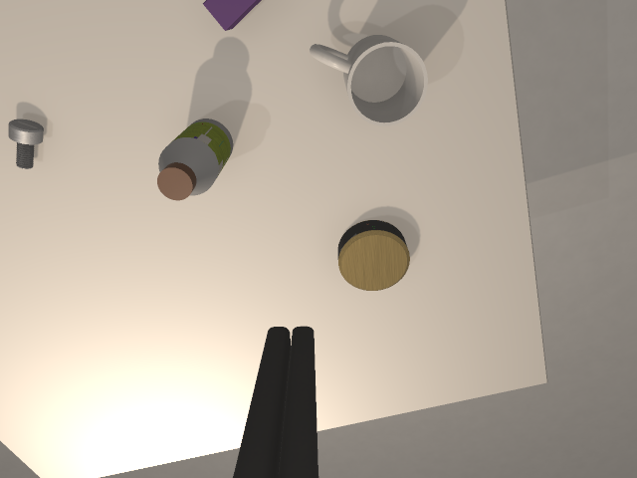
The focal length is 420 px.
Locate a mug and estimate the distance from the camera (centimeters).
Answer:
[379, 78], 43.0 centimeters

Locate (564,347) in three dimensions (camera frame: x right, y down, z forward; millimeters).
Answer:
(975, 427, 1678)

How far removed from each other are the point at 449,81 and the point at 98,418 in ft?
2.37

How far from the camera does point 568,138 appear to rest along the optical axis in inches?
50.24

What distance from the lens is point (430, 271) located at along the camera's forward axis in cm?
54.7

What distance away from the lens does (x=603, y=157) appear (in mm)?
1303

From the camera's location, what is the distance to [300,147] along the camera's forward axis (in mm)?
470

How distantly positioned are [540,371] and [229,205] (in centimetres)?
51.3

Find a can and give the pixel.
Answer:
(372, 255)

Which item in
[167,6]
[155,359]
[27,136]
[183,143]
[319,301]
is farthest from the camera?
[155,359]

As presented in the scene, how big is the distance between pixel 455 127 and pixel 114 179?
0.39 metres

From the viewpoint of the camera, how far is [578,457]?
2.01 meters

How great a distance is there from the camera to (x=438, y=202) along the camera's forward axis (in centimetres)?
50.0

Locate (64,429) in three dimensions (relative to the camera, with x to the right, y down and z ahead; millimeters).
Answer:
(-425, 319, 708)

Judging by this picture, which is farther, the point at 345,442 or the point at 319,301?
the point at 345,442

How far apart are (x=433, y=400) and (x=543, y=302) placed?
1.12 m

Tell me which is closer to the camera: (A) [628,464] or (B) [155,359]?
(B) [155,359]

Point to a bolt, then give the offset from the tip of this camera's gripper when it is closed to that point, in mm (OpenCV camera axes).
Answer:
(25,140), offset (-296, -134, 310)

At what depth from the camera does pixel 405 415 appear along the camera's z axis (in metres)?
1.89

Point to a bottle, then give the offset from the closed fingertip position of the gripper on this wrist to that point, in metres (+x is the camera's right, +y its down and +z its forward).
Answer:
(194, 159), offset (-0.101, -0.102, 0.243)

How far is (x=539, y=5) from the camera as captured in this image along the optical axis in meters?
1.11
